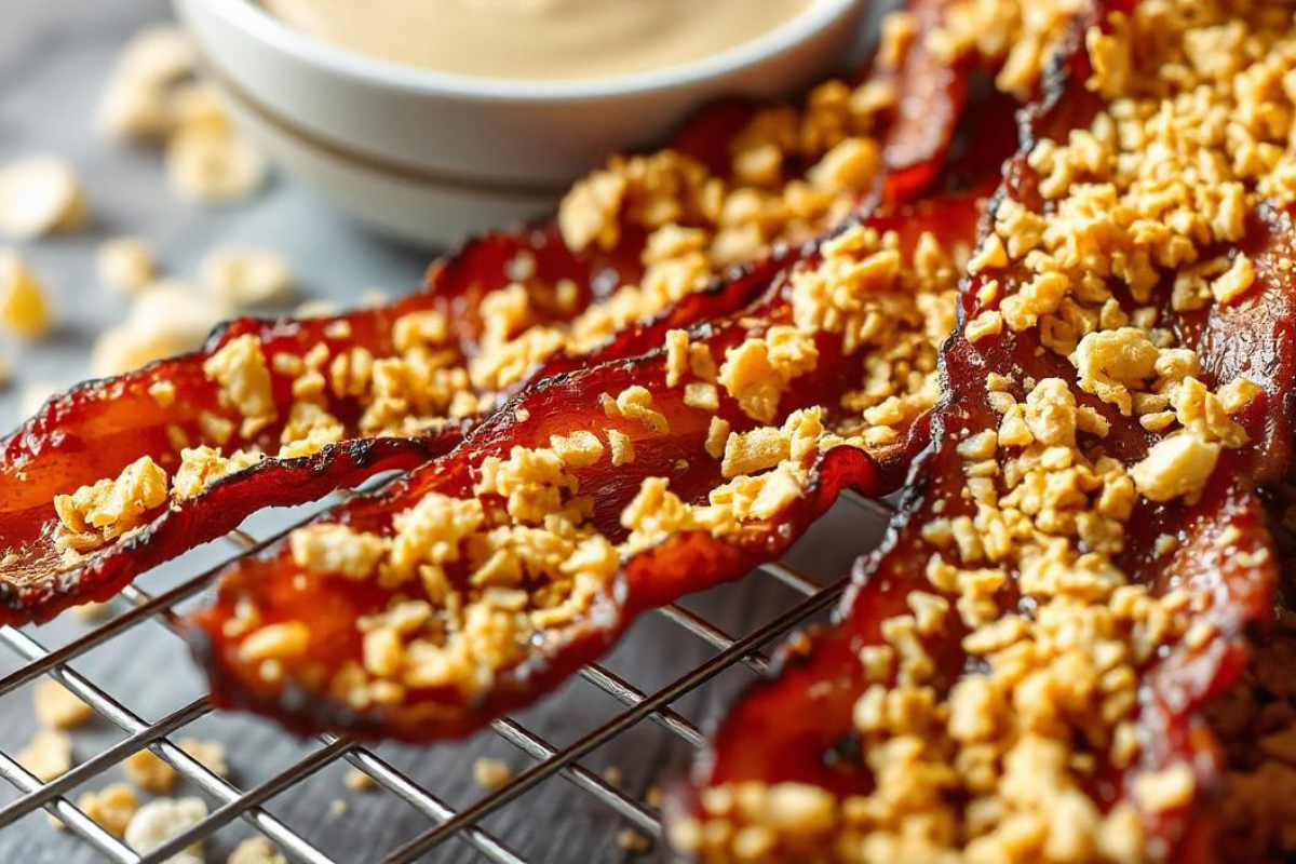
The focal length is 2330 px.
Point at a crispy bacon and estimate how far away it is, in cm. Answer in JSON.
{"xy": [605, 491], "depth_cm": 26.2}
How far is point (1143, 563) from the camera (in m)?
0.25
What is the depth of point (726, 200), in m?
0.33
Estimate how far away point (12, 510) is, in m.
0.27
